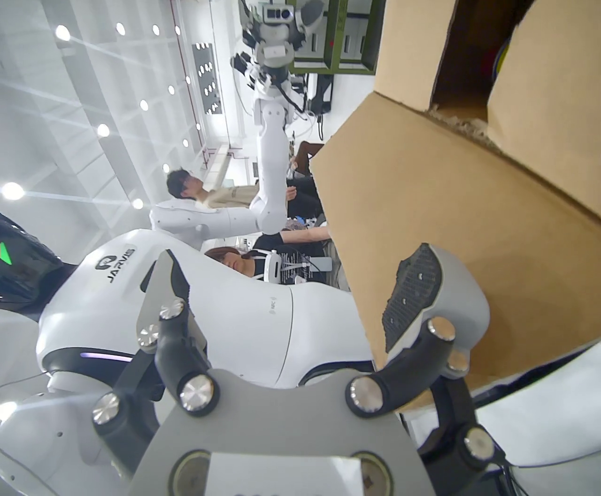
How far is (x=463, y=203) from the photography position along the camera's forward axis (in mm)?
139

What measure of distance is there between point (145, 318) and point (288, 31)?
19.02 inches

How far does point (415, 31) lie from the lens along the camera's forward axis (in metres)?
0.177

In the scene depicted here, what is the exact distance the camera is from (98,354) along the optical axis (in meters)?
0.311

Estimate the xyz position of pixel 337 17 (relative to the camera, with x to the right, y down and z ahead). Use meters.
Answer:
(0.286, -1.367, 1.285)

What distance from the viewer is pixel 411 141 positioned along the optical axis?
0.188 metres

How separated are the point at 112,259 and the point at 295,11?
1.730 ft

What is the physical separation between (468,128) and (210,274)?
0.446 meters

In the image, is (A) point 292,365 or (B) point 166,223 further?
(B) point 166,223

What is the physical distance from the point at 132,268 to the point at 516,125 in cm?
47.5

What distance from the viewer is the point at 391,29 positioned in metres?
0.211

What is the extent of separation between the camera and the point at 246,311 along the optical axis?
42.0cm

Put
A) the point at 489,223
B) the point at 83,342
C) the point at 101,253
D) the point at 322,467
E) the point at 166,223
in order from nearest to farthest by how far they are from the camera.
the point at 322,467 < the point at 489,223 < the point at 83,342 < the point at 101,253 < the point at 166,223

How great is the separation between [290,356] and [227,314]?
0.443ft

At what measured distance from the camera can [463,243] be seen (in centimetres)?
13.5

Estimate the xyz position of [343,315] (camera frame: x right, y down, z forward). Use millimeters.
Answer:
(101, 151, 438)

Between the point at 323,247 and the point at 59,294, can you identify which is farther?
the point at 323,247

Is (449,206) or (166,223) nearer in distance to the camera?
(449,206)

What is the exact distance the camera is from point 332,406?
0.182 feet

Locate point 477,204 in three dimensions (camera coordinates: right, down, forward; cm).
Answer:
(11.5, -2.1, 13.1)

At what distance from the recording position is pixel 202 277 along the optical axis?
43.5cm

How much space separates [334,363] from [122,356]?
333mm

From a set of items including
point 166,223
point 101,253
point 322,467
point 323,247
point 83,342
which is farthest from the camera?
point 323,247
